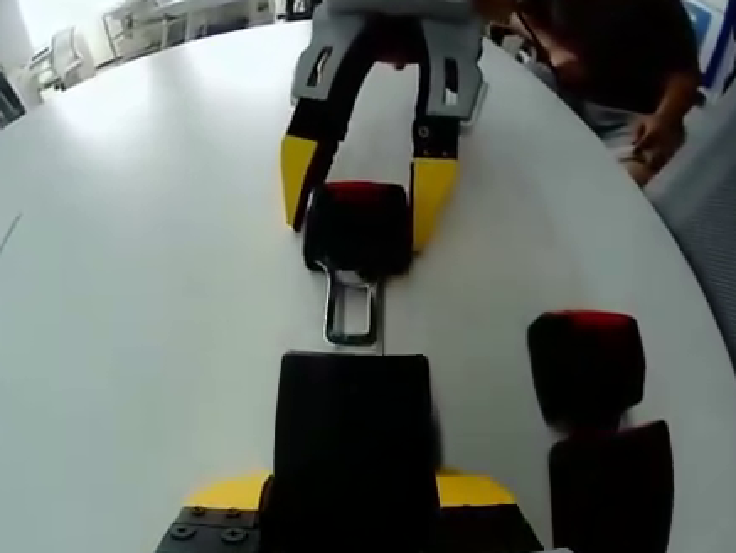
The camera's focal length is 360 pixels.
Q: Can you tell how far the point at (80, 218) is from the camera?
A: Approx. 20.6 cm
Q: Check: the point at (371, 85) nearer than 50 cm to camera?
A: Yes
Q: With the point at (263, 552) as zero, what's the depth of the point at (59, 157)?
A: Approx. 20.9 cm
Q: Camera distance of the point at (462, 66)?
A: Approx. 15.3 cm
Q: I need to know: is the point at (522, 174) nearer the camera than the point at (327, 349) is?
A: No
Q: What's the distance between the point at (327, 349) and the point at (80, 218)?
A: Approx. 22.6 cm
